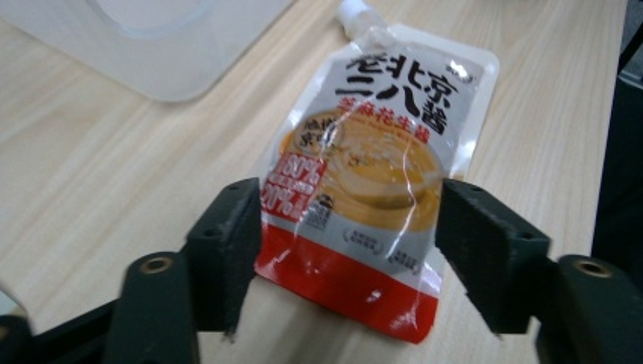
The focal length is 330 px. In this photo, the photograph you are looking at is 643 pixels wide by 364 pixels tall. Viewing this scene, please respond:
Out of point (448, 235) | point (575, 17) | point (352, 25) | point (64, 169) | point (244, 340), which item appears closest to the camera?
point (448, 235)

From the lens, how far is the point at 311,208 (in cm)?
13.7

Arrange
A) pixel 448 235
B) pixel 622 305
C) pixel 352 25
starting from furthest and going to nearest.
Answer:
pixel 352 25, pixel 448 235, pixel 622 305

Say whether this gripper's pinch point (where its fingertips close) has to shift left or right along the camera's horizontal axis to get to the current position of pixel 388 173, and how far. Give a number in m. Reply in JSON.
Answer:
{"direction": "right", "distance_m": 0.020}

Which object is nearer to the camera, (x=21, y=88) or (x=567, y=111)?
(x=21, y=88)

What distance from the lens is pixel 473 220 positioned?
8.3 centimetres

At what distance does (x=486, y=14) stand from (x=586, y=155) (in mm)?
115

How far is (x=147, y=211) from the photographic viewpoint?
14.3cm

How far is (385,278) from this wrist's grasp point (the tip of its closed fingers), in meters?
0.04

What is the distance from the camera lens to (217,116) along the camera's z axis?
169 mm

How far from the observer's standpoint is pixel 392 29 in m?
0.19

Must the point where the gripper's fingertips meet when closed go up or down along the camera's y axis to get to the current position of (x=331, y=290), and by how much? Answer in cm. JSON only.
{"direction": "down", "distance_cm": 3.4}

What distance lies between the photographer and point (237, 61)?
0.19 meters

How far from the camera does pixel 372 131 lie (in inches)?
5.96

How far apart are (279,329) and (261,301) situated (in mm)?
13

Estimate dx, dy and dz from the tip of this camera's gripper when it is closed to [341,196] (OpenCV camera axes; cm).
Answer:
(-0.1, -0.1, 2.6)

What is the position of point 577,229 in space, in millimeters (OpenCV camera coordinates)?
(122, 23, 156)

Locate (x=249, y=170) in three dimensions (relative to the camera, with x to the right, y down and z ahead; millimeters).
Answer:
(-34, -6, 156)

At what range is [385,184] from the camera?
0.14 m

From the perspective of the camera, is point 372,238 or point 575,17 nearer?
point 372,238

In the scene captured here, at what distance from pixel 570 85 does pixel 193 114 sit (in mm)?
222

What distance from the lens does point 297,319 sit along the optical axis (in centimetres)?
12.9

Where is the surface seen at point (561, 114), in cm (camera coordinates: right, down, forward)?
(13.9, -3.9, 18.9)

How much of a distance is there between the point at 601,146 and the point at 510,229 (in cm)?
16.0

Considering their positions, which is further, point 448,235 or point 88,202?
point 88,202

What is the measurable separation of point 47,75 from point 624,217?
0.39 metres

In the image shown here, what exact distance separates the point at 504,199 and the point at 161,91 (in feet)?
0.56
